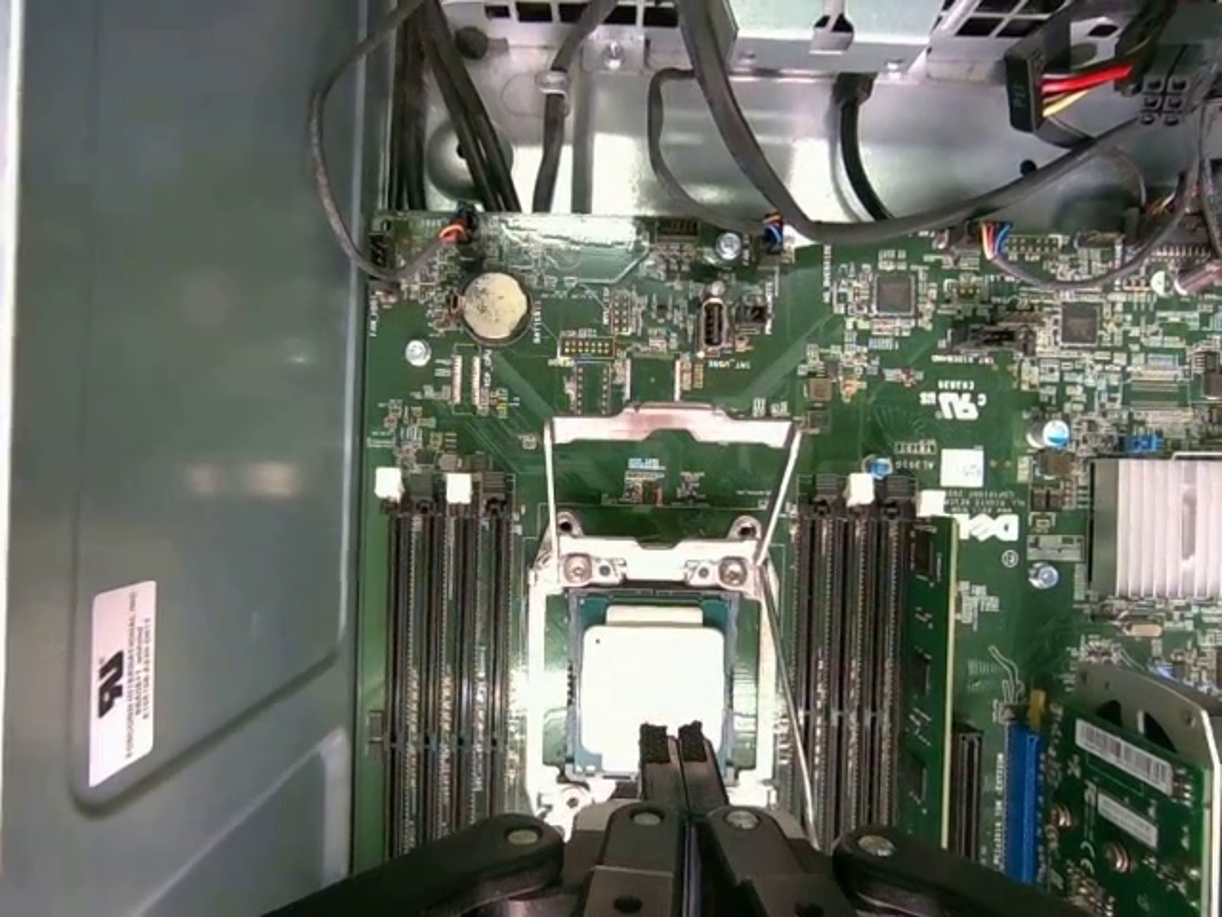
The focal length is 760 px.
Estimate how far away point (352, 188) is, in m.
0.220
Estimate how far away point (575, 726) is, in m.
0.231
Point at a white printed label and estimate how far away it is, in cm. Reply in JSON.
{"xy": [125, 612], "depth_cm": 12.3}
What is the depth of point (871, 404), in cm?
23.5
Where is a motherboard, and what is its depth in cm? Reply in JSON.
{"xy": [867, 511], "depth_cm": 22.4}
